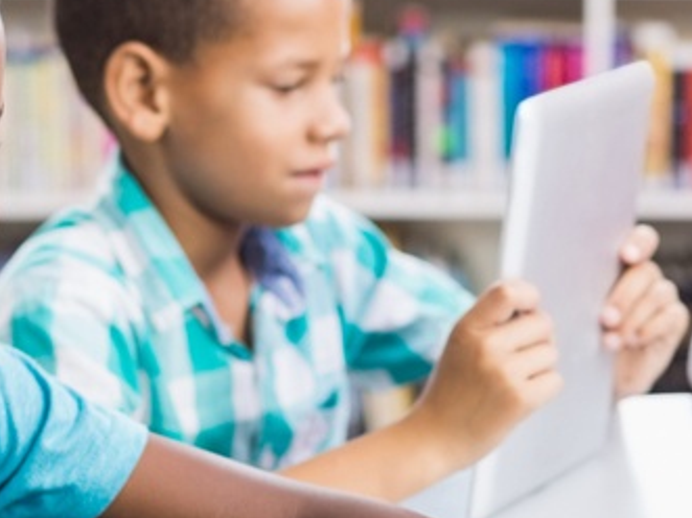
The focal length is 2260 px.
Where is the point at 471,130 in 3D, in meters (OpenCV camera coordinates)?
(0.19, -0.19, 3.42)

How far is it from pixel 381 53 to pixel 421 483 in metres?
1.98

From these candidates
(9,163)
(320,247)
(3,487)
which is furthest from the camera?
(9,163)

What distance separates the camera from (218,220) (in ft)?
5.58

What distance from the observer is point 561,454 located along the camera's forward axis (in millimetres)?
1545

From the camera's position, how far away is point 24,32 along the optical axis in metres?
3.59

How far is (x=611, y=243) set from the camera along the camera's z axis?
1581mm

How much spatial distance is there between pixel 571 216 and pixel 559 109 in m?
0.10

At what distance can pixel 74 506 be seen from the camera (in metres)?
1.26

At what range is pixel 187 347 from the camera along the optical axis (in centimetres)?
163

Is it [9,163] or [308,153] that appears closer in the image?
[308,153]

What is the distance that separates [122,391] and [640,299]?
376 millimetres

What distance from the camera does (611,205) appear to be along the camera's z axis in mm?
1560

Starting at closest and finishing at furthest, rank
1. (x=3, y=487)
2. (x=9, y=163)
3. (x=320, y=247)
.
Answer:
(x=3, y=487)
(x=320, y=247)
(x=9, y=163)

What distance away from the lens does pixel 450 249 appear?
11.9 feet

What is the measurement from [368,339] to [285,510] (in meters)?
0.59

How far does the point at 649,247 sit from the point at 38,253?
1.41 ft

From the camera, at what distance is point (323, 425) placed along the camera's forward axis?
1.73 meters

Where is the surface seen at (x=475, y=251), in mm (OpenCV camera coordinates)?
(212, -12, 3698)

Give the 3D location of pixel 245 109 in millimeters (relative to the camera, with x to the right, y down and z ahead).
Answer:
(-74, -110, 1676)

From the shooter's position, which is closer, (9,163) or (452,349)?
(452,349)

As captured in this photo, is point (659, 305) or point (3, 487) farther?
point (659, 305)

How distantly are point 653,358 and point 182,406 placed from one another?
35 cm
